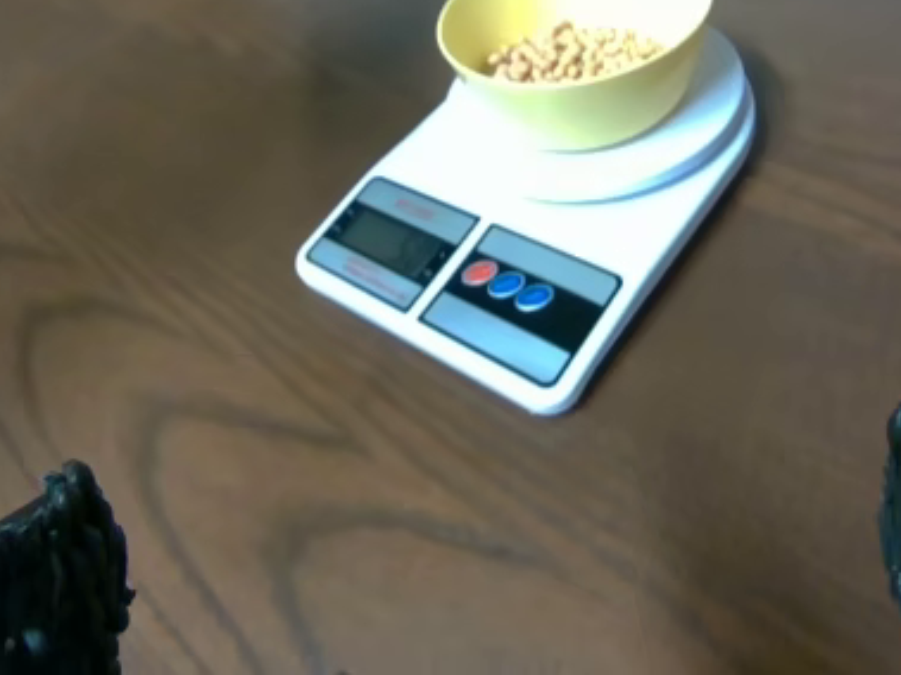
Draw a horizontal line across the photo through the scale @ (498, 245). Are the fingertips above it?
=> no
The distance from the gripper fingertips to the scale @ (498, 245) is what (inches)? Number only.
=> 9.5
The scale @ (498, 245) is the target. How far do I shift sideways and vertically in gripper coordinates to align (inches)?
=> 0.4 right, 2.7 down
